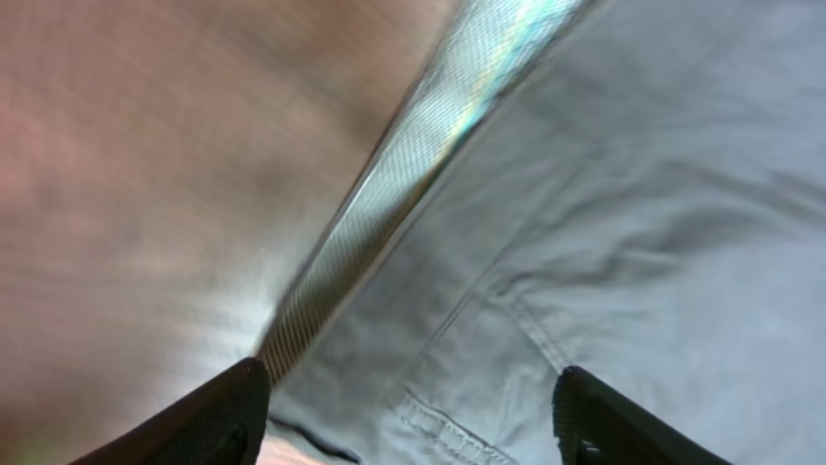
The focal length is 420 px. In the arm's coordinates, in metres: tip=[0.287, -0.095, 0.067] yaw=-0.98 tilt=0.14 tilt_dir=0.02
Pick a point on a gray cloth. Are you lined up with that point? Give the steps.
Gray cloth: at (607, 247)
Spot straight below the gripper: (401, 283)
Offset right in the picture ≈ 0.080 m
Offset up in the picture ≈ 0.006 m
Picture right, in the arm's axes = (cos(yaw), sin(yaw)) = (cos(-0.98), sin(-0.98)) = (0.557, -0.830)
Picture up, in the arm's axes = (-sin(yaw), cos(yaw)) = (0.830, 0.557)
Move = offset right × picture right + offset up × picture up = 0.080 × (0.557, -0.830) + 0.006 × (0.830, 0.557) = (0.050, -0.063) m
New position = tip + move = (0.287, -0.095) + (0.050, -0.063) = (0.337, -0.158) m
Length of the move = √(0.050² + (-0.063)²) = 0.080 m
Lined up (within 0.02 m)? 0.080 ≥ 0.02, so no
